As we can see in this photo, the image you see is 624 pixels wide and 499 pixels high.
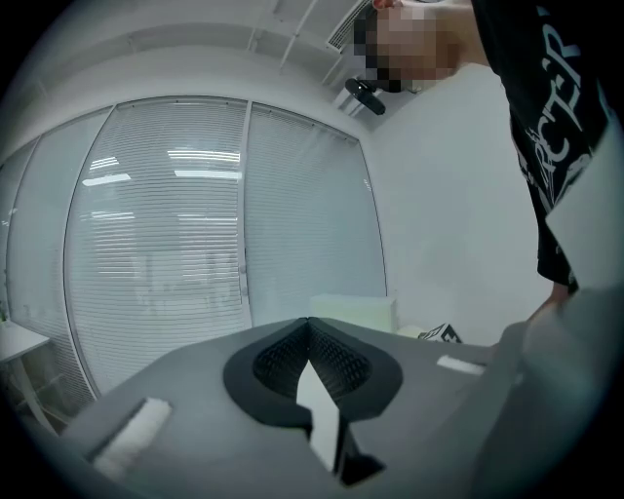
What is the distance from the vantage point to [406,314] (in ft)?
3.695

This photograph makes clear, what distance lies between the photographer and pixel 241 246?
0.677 metres

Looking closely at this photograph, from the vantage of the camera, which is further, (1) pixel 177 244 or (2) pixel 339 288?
(2) pixel 339 288

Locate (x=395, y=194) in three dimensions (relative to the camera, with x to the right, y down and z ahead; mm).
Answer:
(814, -529, 1283)

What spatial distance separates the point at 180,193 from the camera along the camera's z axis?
1.811 ft

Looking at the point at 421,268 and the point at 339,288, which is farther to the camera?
the point at 421,268

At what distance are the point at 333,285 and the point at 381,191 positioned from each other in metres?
1.089

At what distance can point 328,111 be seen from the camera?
1.187 metres

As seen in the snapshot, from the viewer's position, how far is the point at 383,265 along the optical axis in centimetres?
122.4

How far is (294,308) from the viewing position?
778mm

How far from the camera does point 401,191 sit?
1.234m

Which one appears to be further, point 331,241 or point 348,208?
point 348,208

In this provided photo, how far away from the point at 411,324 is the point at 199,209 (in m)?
1.728

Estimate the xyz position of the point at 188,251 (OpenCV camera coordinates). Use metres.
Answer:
(-0.560, 0.016, 0.554)

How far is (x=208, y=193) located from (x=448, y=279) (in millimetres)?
1673

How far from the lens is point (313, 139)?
3.368ft

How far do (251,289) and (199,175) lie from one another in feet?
2.123

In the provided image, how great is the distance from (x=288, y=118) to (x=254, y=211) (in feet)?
2.851

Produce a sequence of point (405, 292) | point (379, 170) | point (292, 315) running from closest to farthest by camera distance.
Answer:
point (292, 315) → point (405, 292) → point (379, 170)

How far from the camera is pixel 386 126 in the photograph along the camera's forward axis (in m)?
1.315

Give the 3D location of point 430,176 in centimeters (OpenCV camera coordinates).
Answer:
(103.2, -62.5, 100.6)

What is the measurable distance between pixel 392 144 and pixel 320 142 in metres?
0.872

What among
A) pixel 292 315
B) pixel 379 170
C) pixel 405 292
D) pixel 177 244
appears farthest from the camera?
pixel 379 170
